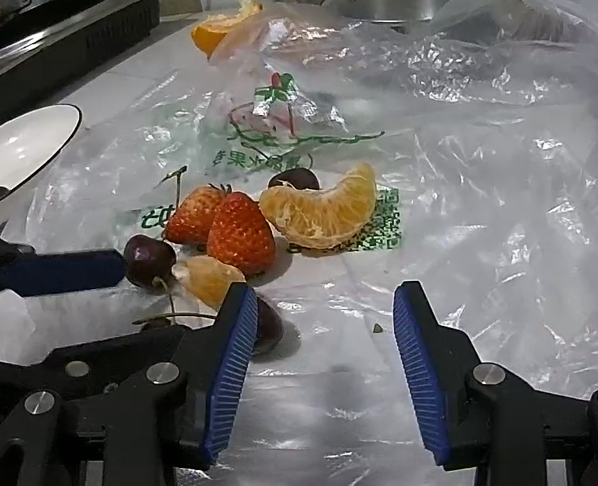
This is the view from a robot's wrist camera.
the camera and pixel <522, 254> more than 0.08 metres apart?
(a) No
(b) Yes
b
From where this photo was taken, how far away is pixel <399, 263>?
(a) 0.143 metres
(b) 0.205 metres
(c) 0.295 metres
b
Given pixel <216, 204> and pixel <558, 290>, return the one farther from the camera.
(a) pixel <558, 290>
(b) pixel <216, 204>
b
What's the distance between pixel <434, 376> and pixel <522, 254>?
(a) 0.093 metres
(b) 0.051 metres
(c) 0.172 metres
a
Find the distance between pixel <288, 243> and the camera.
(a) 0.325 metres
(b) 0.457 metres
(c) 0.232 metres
c
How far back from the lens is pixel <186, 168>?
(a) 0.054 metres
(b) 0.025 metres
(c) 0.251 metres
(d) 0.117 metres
c
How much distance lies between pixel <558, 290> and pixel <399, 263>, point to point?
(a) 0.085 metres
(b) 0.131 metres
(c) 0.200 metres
a
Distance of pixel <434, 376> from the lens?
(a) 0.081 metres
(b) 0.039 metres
a
